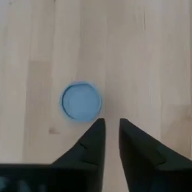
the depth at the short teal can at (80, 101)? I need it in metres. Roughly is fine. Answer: Approximately 0.29 m.
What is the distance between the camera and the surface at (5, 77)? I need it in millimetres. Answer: Somewhere near 335 mm.
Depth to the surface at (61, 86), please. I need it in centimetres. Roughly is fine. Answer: 32 cm.
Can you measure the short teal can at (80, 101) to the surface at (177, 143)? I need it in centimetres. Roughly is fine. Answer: That's roughly 17 cm.
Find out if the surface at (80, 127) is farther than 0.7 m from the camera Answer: no
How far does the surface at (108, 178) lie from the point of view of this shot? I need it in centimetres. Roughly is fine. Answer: Approximately 30 cm.
